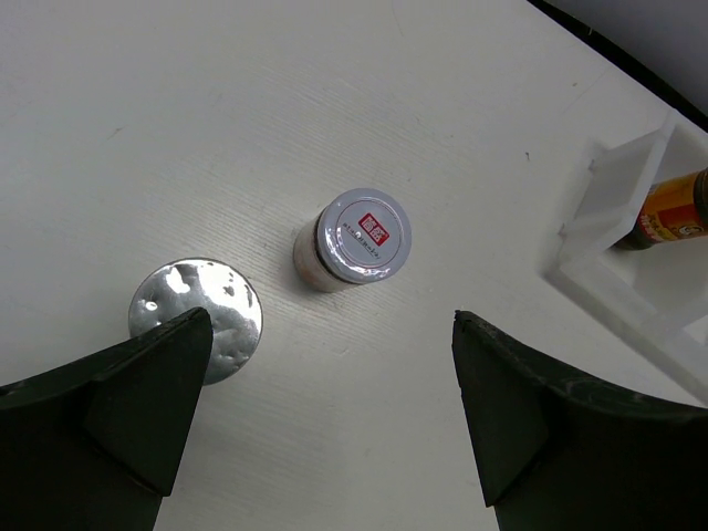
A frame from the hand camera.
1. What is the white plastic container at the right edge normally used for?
Holding or storing items
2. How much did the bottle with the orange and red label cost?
Can't tell from the photo
3. camera to pixel (449, 245) distance pls
Measure in centimetres.
39.9 cm, roughly.
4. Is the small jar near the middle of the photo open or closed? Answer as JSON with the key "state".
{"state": "closed"}
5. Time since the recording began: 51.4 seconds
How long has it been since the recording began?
It has been 51.4 seconds since the recording began.
